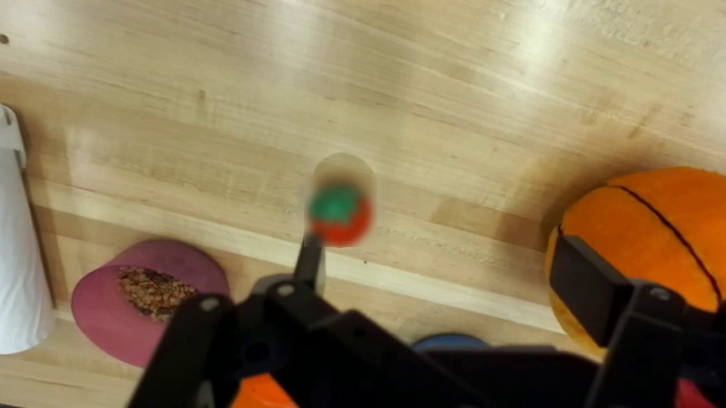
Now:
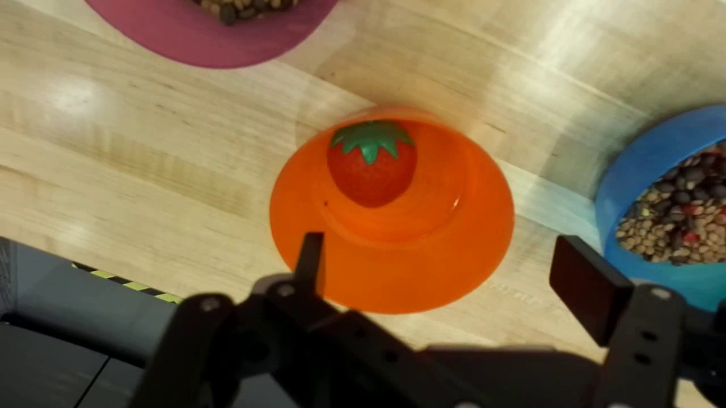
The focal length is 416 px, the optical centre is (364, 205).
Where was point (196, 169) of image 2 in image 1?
hidden
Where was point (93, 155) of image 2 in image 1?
[117, 375]
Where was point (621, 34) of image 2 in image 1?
[385, 312]
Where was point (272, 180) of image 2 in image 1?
hidden
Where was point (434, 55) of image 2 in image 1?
hidden
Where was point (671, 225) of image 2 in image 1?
hidden
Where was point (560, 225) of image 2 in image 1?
hidden
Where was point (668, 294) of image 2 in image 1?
on the gripper
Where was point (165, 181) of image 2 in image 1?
hidden
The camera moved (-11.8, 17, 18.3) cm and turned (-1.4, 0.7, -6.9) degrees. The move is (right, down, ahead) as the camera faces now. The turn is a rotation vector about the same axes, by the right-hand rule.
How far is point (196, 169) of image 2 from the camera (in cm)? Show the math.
Same point in image 1: hidden, so can't triangulate
Estimated depth ≈ 26.2 cm
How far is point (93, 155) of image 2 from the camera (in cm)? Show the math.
Same point in image 1: (117, 375)
Lens distortion: small
With the camera's turn undone = (117, 375) rotated by (1.4, -0.7, 6.9) degrees = (94, 333)
Shift in y = 333 - 155 = 178 px
Pixels from centre = 333 - 205 = 128 px
Depth = (focal length × move down - pixels from centre × move ahead) / shift = (416 × 17 - 128 × 18.3) / 178 = (7072 - 2342.4) / 178 = 4729.6 / 178 = 26.6 cm
